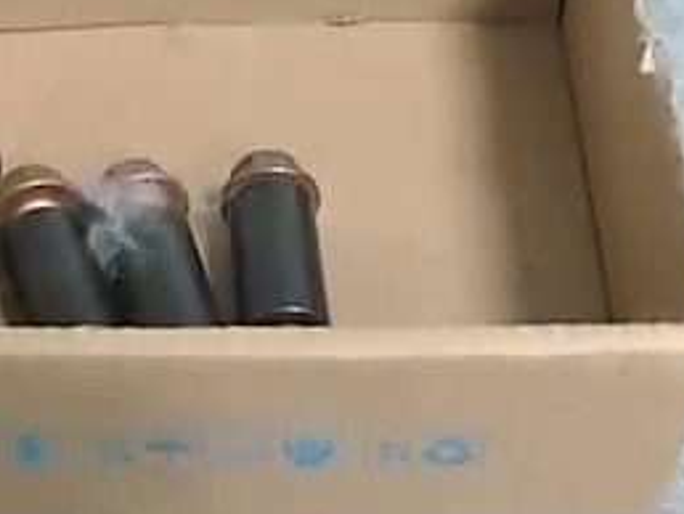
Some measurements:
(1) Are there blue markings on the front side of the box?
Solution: Yes, there are blue markings on the front side of the box.
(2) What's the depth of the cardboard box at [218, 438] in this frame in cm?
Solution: 18.5 cm.
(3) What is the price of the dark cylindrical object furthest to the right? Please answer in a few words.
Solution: The price cannot be determined.
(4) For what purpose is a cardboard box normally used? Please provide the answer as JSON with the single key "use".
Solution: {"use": "storing, packing or transporting items"}
